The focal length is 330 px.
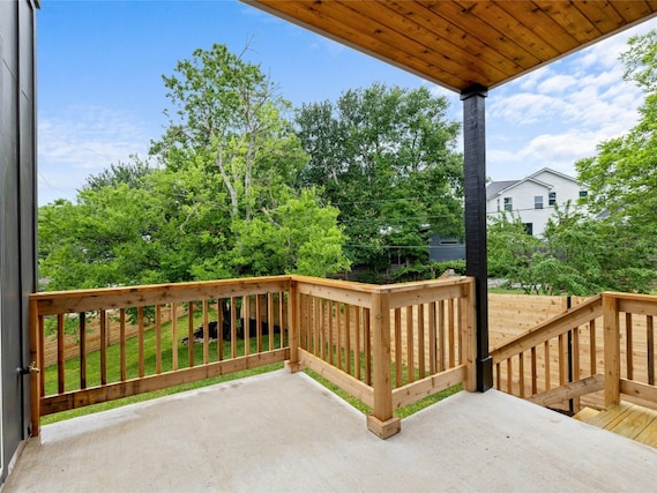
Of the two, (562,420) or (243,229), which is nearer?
(562,420)

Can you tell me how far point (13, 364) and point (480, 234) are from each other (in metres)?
3.23

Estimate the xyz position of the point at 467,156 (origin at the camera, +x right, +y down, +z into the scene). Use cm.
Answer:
(114, -74, 274)

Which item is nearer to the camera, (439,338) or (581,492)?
(581,492)

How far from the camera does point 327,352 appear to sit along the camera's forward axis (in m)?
2.94

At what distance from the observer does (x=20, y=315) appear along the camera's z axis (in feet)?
6.38

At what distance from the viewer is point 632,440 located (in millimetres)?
2067

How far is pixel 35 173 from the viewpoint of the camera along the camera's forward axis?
2250mm

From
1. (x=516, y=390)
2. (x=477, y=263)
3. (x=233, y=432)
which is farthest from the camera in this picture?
(x=516, y=390)

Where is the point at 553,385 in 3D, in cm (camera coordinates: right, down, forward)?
(305, 188, 455)

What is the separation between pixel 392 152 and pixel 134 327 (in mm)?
11981

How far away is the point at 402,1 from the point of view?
1764 mm

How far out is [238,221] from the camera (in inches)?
268

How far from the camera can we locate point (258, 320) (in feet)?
10.2

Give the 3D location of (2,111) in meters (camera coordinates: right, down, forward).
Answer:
(-1.71, -0.71, 1.69)

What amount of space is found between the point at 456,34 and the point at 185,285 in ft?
8.63

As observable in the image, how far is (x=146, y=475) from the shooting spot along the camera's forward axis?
1763 mm

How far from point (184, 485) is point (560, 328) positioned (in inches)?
127

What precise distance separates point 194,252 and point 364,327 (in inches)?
211

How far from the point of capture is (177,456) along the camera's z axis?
193 cm

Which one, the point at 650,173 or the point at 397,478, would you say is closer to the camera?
the point at 397,478

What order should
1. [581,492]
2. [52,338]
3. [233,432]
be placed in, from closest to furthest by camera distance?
[581,492]
[233,432]
[52,338]

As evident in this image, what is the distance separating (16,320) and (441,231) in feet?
45.5
